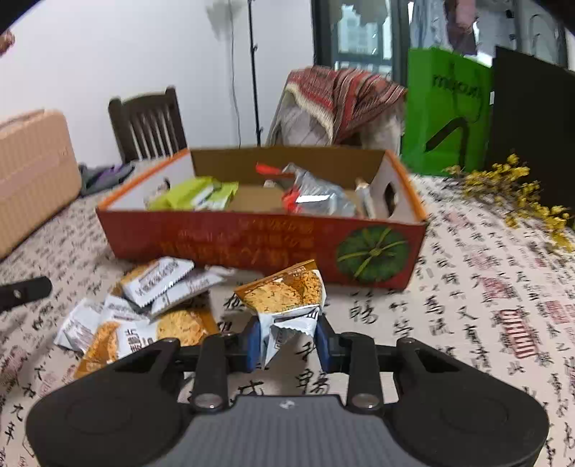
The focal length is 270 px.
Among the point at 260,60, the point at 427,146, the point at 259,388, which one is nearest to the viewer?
the point at 259,388

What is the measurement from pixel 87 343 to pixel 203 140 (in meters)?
1.478

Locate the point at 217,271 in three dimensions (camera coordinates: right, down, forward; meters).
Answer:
(-0.067, 0.011, 0.250)

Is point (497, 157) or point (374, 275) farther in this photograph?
point (497, 157)

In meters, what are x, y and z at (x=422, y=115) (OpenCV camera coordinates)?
(0.257, -0.275, 0.409)

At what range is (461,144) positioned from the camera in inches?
16.70

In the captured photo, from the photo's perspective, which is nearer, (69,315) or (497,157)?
(69,315)

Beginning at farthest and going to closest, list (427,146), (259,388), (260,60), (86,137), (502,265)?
(260,60) > (86,137) > (427,146) > (502,265) > (259,388)

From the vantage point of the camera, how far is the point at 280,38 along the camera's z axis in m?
1.283

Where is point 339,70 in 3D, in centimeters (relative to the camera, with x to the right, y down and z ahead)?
(22.4, -81.8, 93.3)

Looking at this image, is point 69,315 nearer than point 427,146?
Yes

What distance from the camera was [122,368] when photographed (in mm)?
67

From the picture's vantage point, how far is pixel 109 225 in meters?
0.243

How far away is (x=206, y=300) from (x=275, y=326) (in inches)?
4.34

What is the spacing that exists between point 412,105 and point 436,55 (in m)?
0.130

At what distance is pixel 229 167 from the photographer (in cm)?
41.7

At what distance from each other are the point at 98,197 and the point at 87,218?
117mm

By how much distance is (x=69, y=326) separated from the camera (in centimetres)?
17.6

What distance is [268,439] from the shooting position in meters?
0.044

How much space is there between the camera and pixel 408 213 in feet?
0.722

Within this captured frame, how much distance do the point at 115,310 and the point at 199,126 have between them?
143.6cm

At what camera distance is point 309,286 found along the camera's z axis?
0.158 meters

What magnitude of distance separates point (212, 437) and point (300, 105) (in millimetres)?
1151
